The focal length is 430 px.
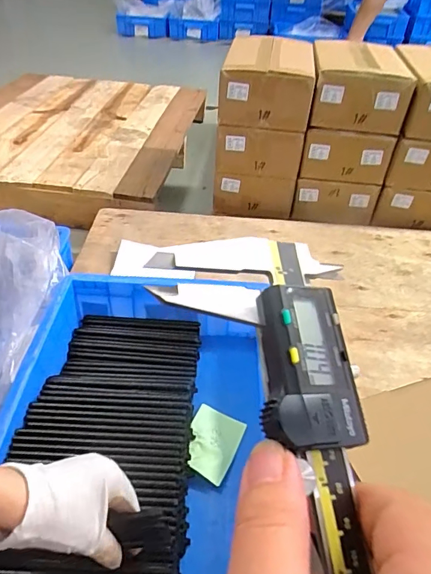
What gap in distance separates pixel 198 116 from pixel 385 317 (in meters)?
1.269

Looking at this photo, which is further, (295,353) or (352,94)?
(352,94)

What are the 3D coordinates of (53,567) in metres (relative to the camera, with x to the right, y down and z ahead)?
(-0.139, 0.241, 0.372)

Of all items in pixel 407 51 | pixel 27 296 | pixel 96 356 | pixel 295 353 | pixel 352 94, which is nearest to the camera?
pixel 295 353

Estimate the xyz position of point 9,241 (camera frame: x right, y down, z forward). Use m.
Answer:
(-0.233, -0.052, 0.492)

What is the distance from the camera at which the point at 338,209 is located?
1.016 meters

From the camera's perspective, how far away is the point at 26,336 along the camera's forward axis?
1.733ft

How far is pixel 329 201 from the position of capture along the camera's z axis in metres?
1.006

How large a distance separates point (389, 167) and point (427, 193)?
10.8cm

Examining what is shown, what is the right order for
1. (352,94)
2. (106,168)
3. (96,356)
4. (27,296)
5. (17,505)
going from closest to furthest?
(17,505) → (27,296) → (96,356) → (352,94) → (106,168)

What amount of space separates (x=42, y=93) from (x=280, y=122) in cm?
116.3

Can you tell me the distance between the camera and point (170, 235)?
3.030 ft

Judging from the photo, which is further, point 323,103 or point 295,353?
point 323,103

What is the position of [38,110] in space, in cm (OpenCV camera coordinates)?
(-63.5, -63.5, 156.1)

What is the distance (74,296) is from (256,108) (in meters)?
0.535

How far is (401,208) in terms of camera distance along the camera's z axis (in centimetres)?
98.8

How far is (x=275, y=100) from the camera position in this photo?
87.1 centimetres

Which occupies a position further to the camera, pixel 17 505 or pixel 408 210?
pixel 408 210

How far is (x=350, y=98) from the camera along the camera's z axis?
0.857 meters

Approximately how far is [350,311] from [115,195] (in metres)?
0.640

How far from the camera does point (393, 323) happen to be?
749 millimetres

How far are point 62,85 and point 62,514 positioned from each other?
70.01 inches

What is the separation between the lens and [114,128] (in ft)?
4.683
